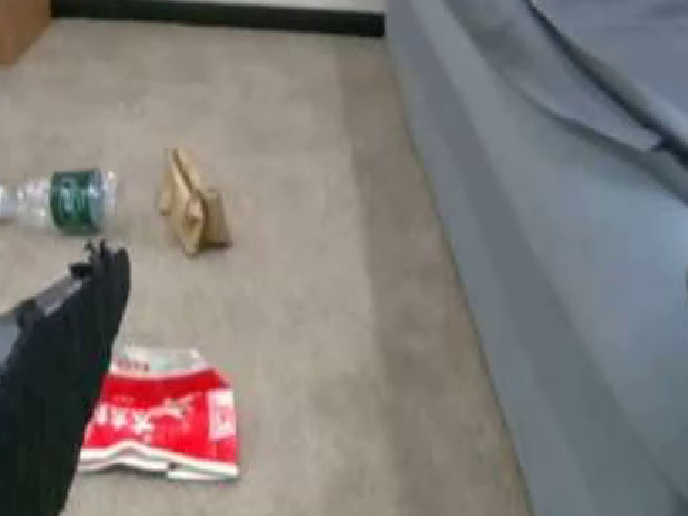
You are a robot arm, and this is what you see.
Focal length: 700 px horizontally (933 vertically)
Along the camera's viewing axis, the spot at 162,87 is 140.9cm out.
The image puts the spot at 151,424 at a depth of 66.1cm.
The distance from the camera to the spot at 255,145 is 123.1cm.
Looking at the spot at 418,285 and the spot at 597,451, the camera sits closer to the spot at 597,451.
